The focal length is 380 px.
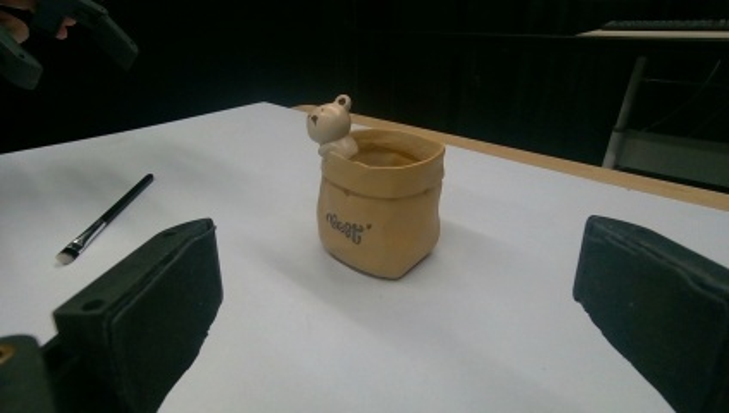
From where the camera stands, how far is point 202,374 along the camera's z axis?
0.590ft

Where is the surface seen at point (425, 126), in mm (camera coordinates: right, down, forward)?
(270, -348, 1636)

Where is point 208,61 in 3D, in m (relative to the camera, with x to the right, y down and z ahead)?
(-0.450, -0.421, 1.080)

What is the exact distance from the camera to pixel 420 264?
0.837ft

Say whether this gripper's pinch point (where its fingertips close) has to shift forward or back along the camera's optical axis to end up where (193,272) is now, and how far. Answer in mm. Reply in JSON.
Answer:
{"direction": "back", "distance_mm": 35}

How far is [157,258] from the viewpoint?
0.07m

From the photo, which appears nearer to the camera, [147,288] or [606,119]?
[147,288]

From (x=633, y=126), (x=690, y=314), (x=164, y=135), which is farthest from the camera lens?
(x=633, y=126)

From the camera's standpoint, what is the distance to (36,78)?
264mm

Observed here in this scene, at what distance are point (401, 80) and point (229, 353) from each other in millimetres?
1522

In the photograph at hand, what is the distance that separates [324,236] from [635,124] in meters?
1.72

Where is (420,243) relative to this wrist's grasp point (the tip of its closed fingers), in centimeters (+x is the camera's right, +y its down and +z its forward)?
(2.7, 1.7, 12.5)

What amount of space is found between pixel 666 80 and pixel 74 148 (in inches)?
71.29

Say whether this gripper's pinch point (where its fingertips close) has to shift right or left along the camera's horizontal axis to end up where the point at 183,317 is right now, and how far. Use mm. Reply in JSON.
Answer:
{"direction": "left", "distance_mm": 45}

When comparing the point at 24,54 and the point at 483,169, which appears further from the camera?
the point at 483,169

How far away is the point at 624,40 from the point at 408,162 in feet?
3.12

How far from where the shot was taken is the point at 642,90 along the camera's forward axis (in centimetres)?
145.7

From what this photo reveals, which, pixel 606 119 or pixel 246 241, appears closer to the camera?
pixel 246 241

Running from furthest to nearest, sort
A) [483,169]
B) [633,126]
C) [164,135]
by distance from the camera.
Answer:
1. [633,126]
2. [164,135]
3. [483,169]

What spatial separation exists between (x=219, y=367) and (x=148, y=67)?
992 millimetres

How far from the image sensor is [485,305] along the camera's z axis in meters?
0.22

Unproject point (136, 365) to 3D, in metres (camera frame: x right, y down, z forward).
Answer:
(-0.037, 0.026, 0.060)

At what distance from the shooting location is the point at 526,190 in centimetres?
35.4

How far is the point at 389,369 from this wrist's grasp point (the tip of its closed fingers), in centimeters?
10.1

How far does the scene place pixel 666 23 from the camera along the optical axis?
1.17 m

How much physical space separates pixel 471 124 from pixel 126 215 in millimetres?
1580

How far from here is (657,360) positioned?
6.6cm
